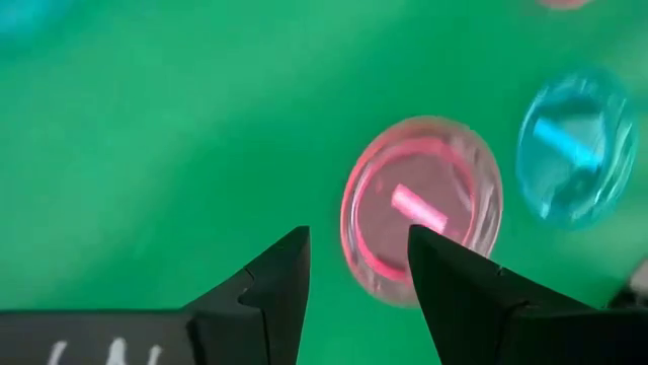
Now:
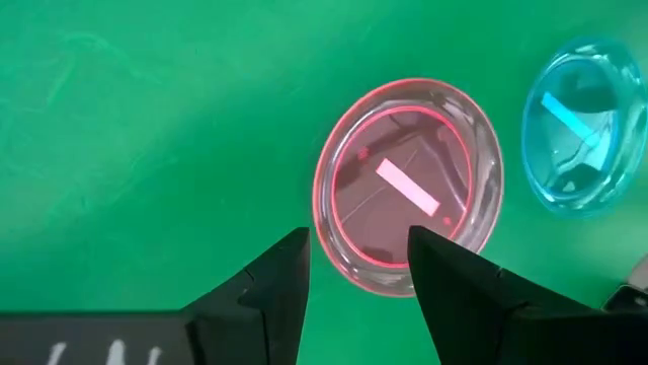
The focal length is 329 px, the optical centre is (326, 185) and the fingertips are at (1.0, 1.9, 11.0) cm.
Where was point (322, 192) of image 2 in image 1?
[349, 213]
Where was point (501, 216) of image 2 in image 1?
[503, 228]
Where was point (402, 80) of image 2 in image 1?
[413, 124]
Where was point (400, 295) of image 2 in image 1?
[414, 299]
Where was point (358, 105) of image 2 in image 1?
[378, 146]
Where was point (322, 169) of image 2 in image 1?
[349, 194]
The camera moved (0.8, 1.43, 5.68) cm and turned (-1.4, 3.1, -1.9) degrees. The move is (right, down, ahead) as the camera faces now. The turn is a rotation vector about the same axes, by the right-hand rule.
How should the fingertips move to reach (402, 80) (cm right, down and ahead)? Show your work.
In image 1: (413, 124)
Lens distortion: small
Corrected for the turn = (413, 124) rotated by (1.4, -3.1, 1.9) degrees = (397, 119)
Parallax in y = 119 − 80 = 39 px
Pixels from centre = 119 − 185 = -66 px
Depth = (focal length × move down − pixels from centre × move ahead) ÷ parallax = (329 × 1.43 − (-66) × 5.68) ÷ 39 = (470.47 − (-374.88)) ÷ 39 = 845.35 ÷ 39 = 21.7 cm
Right of the camera = (x − centre x) × depth ÷ focal length = (402 − 326) × 21.7 ÷ 329 = 5.0 cm
Down from the camera = (y − centre y) × depth ÷ focal length = (80 − 185) × 21.7 ÷ 329 = -6.9 cm
Offset = (right, down, depth) − fingertips = (5.0, -6.9, 21.7) − (1.0, 1.9, 11.0) = (4.0, -8.8, 10.7) cm
Between the fingers? no
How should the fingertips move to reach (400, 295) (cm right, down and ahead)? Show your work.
In image 1: (414, 299)
Lens distortion: small
Corrected for the turn = (414, 299) rotated by (1.4, -3.1, 1.9) degrees = (391, 291)
Parallax in x = 391 − 400 = -9 px, too small to triangulate
Depth ≈ 25.8 cm
Right of the camera = (x − centre x) × depth ÷ focal length = (400 − 326) × 25.8 ÷ 329 = 5.8 cm
Down from the camera = (y − centre y) × depth ÷ focal length = (295 − 185) × 25.8 ÷ 329 = 8.6 cm
Offset = (right, down, depth) − fingertips = (5.8, 8.6, 25.8) − (1.0, 1.9, 11.0) = (4.8, 6.7, 14.8) cm
Between the fingers? no
